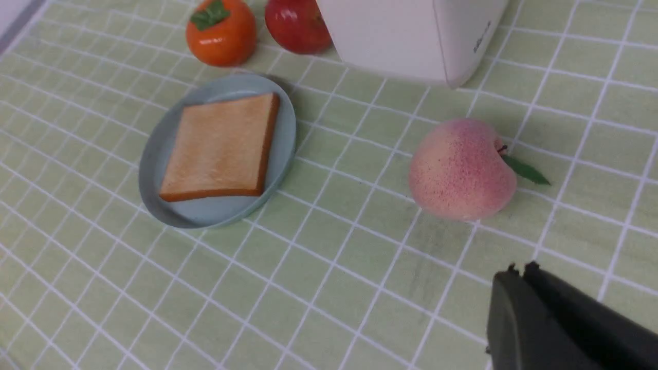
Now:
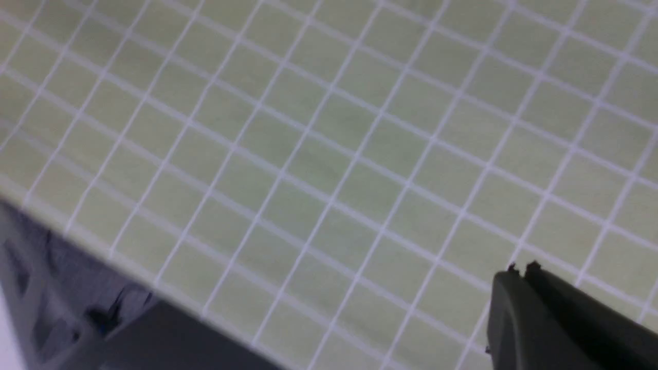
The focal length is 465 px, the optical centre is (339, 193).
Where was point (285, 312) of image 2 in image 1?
out of view
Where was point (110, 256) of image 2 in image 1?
out of view
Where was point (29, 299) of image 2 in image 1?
out of view
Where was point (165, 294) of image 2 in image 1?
out of view
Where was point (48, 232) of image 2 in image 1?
out of view
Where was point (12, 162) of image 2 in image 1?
out of view
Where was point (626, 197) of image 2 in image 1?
out of view
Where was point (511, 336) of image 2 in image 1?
on the gripper
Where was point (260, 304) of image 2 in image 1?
out of view
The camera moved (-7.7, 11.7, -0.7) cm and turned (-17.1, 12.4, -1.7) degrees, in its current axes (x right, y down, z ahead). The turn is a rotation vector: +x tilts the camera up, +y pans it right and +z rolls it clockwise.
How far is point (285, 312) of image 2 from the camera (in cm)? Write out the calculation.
In image 1: out of view, so can't triangulate
Depth ≈ 36.7 cm
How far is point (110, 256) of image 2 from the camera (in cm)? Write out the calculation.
In image 1: out of view, so can't triangulate
Depth ≈ 39.6 cm
